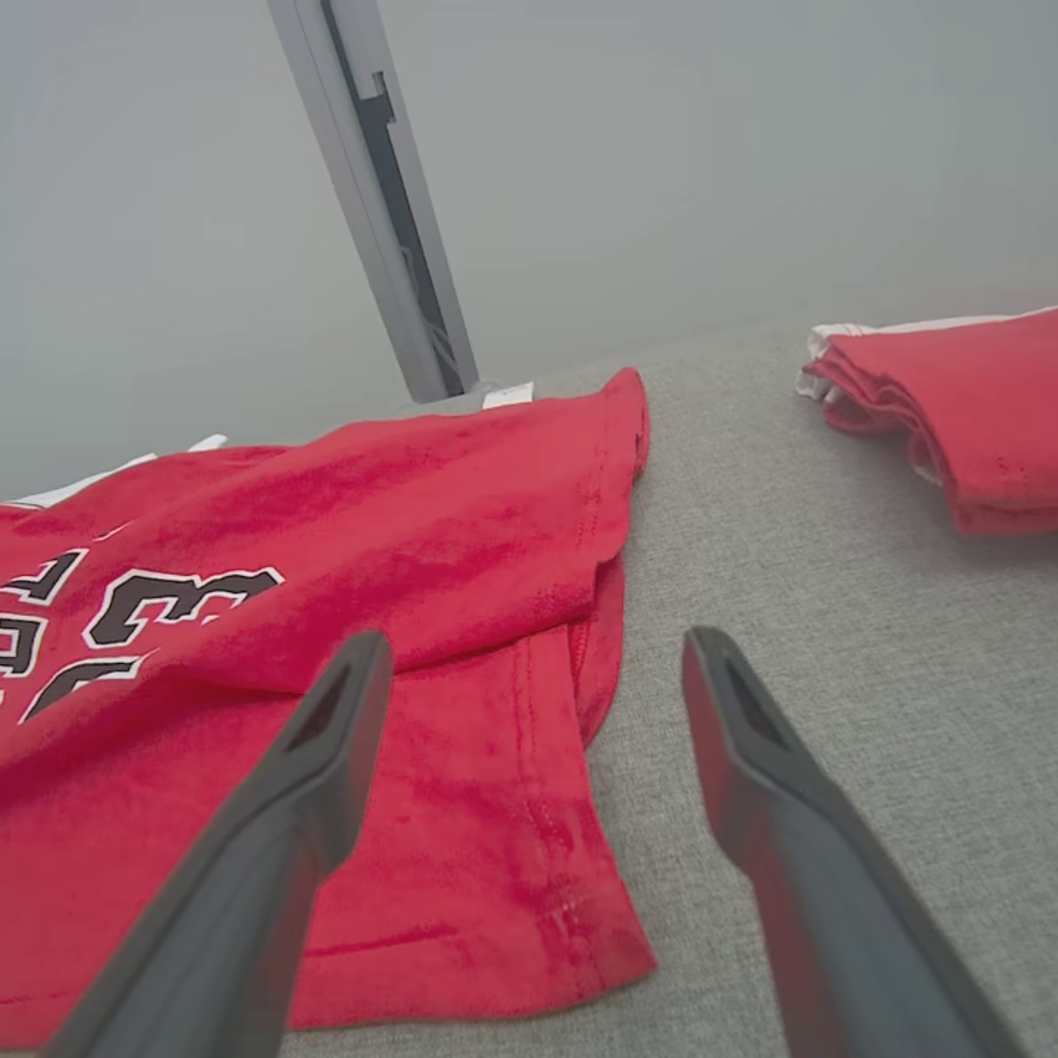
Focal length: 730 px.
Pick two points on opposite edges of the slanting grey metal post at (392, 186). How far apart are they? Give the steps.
Real span: about 7.2 cm
Edges: (341, 205), (422, 176)
Apparent span = sqrt((422 - 341)^2 + (205 - 176)^2) = 86 px
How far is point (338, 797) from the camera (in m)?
0.084
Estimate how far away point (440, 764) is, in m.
0.201
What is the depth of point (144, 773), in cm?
22.3
